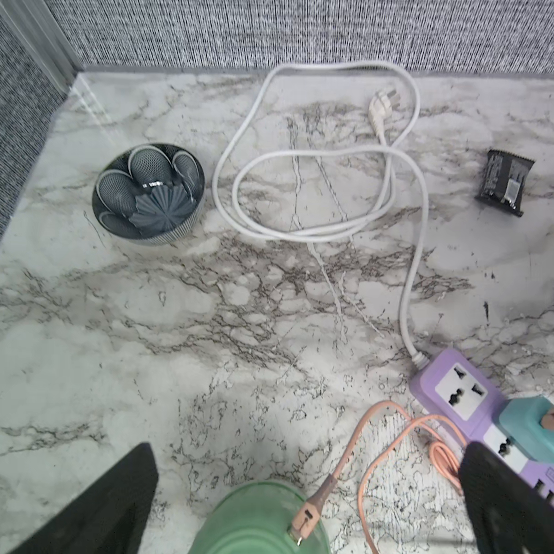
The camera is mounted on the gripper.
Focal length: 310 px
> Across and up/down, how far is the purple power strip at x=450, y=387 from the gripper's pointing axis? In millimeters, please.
128 right; 109 down
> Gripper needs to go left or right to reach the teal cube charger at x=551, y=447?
right
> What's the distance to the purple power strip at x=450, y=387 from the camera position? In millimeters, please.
268
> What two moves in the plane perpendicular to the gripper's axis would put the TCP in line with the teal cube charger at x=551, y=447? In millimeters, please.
168 right; 99 down
